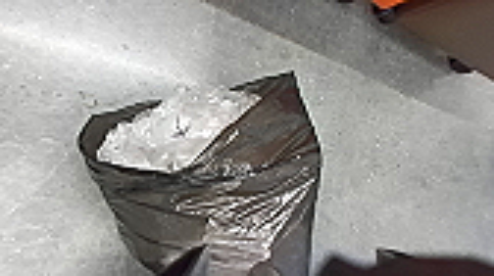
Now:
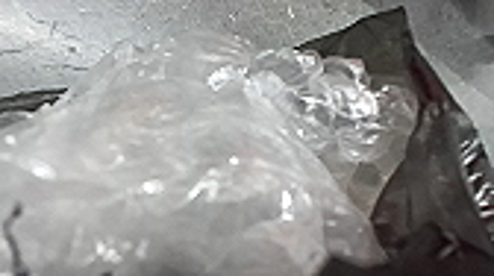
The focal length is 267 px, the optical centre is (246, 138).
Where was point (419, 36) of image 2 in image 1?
[360, 65]
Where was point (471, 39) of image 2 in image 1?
[416, 61]
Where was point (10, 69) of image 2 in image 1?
[127, 102]
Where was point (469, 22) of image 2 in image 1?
[412, 48]
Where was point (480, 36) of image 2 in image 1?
[426, 58]
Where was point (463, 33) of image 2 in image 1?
[406, 58]
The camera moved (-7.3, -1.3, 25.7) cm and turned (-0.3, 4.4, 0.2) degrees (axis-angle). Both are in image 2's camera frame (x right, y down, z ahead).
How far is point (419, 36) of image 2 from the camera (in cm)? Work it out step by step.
Match in image 1: (360, 65)
Lens distortion: small
With the camera's turn undone = (360, 65) rotated by (0.3, -4.4, -0.2) degrees = (336, 65)
Shift in x = 336 - 419 = -83 px
Pixels from centre = 336 - 246 = 90 px
Depth = (focal length × move right - pixels from centre × move ahead) / shift = (267 × (-7.3) - 90 × 25.7) / (-83) = (-1949.1 - 2313) / (-83) = -4262.1 / (-83) = 51.4 cm
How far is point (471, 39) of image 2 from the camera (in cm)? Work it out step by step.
Match in image 1: (416, 61)
Lens distortion: small
With the camera's turn undone = (416, 61) rotated by (0.3, -4.4, -0.2) degrees = (388, 62)
Shift in x = 388 - 471 = -83 px
Pixels from centre = 388 - 246 = 142 px
Depth = (focal length × move right - pixels from centre × move ahead) / shift = (267 × (-7.3) - 142 × 25.7) / (-83) = (-1949.1 - 3649.4) / (-83) = -5598.5 / (-83) = 67.5 cm
